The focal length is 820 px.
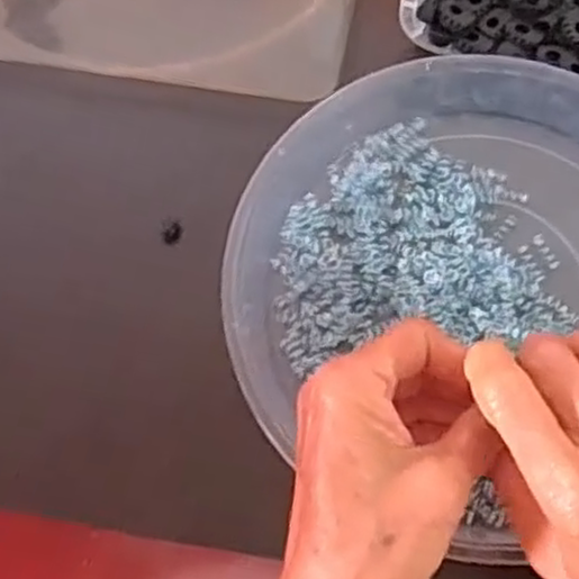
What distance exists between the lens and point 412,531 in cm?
27.3

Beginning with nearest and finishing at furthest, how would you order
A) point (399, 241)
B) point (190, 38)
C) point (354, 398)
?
point (354, 398) < point (399, 241) < point (190, 38)

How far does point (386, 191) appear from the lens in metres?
0.415

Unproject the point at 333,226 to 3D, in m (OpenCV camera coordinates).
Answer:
(0.023, -0.032, 0.412)

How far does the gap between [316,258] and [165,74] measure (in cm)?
14.4

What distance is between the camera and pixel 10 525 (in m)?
1.244

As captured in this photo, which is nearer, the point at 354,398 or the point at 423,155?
the point at 354,398

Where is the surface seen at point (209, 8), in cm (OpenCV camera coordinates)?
(-4.9, -17.3, 49.6)

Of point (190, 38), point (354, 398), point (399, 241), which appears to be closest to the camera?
point (354, 398)

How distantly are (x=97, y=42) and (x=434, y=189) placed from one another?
0.720 ft

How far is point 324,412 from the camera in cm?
29.1

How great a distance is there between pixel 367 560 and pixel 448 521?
0.099 ft

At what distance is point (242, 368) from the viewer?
36.5 cm

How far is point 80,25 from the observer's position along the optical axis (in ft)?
1.591

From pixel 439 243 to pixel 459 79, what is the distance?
98 millimetres

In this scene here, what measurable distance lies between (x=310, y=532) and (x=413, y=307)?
0.138 meters

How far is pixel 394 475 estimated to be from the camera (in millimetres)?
281

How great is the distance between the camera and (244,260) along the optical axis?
15.29 inches

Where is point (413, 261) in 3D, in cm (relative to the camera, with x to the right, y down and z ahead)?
(6.1, -1.4, 39.8)

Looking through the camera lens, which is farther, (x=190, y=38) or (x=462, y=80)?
(x=190, y=38)

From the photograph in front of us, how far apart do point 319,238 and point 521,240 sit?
102mm

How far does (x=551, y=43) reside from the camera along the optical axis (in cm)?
42.8
